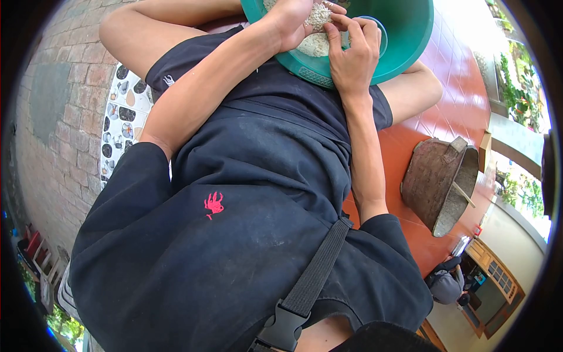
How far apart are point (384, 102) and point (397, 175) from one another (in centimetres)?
35.2

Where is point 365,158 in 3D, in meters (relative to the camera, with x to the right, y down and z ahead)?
(0.151, -0.030, 0.291)

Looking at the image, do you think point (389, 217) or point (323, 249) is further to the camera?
point (389, 217)

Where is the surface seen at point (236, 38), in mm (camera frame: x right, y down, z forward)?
(-51, -159, 160)

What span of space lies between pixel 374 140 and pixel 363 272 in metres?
0.216

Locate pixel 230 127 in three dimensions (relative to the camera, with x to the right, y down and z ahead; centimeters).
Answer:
(-6.2, -5.9, 21.4)

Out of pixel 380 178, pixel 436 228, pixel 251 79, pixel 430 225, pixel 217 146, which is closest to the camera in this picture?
pixel 217 146

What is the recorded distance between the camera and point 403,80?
0.299 m

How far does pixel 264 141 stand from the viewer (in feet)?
0.702

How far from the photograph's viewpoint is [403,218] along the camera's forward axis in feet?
2.019

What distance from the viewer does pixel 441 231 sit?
463 millimetres

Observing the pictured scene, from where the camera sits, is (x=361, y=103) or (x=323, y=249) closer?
(x=323, y=249)

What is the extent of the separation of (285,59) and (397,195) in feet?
2.023

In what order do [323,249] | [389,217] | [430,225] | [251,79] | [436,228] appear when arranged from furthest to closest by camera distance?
1. [436,228]
2. [430,225]
3. [389,217]
4. [251,79]
5. [323,249]

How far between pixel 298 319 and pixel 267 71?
30.0 centimetres

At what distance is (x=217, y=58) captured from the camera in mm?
172

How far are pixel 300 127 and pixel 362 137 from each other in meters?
0.114

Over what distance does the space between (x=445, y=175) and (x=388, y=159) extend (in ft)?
0.664

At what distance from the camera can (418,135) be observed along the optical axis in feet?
1.625

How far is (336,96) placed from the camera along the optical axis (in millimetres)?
278

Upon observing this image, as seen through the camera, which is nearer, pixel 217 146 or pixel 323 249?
pixel 323 249

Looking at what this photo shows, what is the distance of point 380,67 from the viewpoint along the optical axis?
9.89 inches

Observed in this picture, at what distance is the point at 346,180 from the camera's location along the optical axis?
10.36 inches
